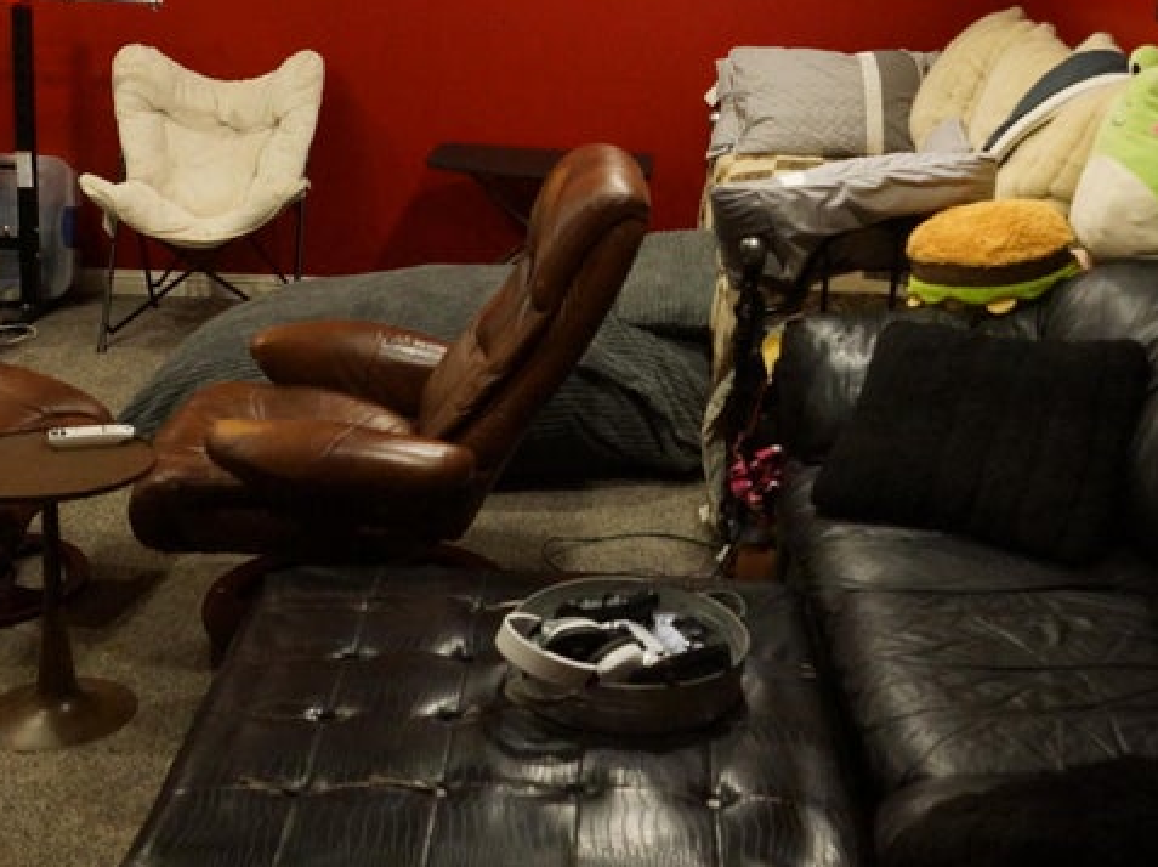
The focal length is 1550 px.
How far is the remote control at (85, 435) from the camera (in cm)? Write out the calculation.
Opposite edges: (46, 439), (136, 433)
Real size across the line of sight ≈ 16.6 cm
Size in the image = √((136 − 46)² + (439 − 433)²) = 90 px
Depth = focal length × real size / size in the image = 1550 × 16.6 / 90 = 285.9 cm
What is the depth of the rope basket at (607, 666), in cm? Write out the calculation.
Opposite edges: (492, 640), (747, 660)
Real size across the line of sight ≈ 34.6 cm
Size in the image = √((747 − 492)² + (660 − 640)²) = 256 px
Depth = focal length × real size / size in the image = 1550 × 34.6 / 256 = 209.5 cm
